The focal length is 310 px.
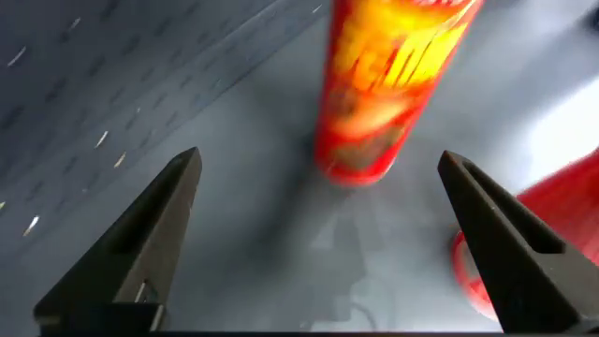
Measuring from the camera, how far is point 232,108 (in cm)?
28.0

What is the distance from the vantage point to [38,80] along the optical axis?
17.9cm

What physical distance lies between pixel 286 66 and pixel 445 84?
15.5 cm

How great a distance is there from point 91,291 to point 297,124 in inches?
8.66

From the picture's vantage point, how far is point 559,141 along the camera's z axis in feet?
0.828

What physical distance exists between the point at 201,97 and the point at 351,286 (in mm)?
207

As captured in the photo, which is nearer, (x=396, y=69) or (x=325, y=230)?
(x=396, y=69)

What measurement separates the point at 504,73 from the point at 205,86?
28.8 centimetres

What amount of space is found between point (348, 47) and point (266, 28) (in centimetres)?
18.9

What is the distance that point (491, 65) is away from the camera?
298mm

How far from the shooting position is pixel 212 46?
0.259 m

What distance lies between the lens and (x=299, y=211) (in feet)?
0.757

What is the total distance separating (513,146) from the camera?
0.252m

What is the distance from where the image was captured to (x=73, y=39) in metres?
0.181

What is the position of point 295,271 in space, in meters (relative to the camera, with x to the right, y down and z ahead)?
(-0.004, 0.066, 0.210)

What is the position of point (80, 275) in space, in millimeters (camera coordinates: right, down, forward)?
(-51, 23, 69)

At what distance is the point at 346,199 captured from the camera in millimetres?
234

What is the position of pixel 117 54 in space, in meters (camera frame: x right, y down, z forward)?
(-0.126, -0.084, 0.205)

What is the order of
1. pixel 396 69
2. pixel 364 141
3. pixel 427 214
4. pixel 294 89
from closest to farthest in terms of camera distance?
pixel 396 69 → pixel 364 141 → pixel 427 214 → pixel 294 89

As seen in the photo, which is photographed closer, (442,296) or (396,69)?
(396,69)

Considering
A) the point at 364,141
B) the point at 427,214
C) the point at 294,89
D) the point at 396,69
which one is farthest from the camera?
the point at 294,89

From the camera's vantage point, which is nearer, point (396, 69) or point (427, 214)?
point (396, 69)

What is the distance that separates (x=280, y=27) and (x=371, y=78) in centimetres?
20.2
